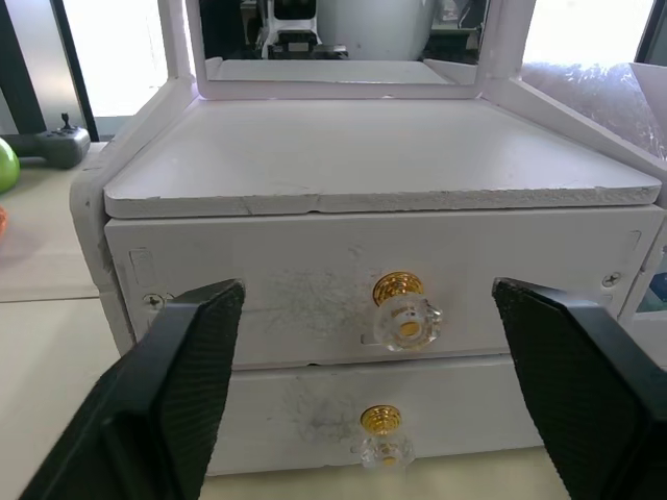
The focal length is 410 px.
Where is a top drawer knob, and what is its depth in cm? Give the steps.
Location: (409, 322)
Edge pixels: (406, 273), (408, 349)
Size in the image = √((408 - 406)² + (349 - 273)²) = 76 px
Actual size ≈ 2.1 cm
Depth = focal length · actual size / size in the image = 410 · 2.1 / 76 = 11.3 cm
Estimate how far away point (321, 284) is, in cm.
11.2
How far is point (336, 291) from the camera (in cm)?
11.3
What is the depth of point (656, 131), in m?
0.22
